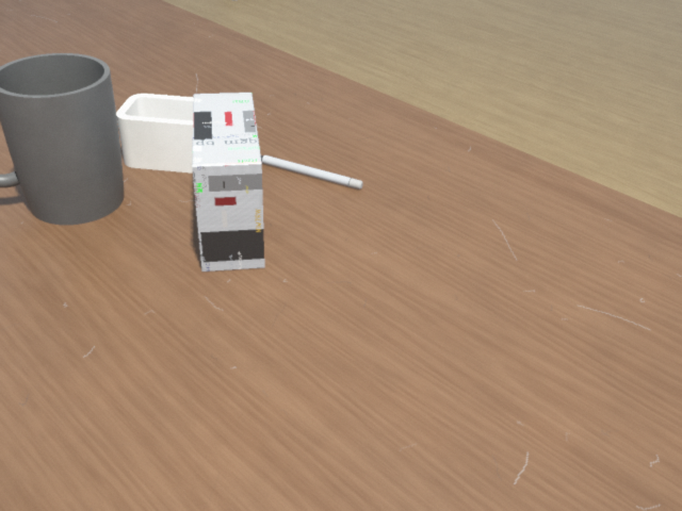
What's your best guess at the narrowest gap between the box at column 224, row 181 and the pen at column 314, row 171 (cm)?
4
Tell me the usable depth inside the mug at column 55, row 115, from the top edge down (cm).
10
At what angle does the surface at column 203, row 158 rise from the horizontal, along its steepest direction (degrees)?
0
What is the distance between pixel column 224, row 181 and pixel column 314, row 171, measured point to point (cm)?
15
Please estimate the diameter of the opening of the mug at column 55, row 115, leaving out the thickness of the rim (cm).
7
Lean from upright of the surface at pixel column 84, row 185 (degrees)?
3
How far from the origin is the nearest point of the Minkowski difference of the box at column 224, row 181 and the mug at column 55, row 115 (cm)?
5
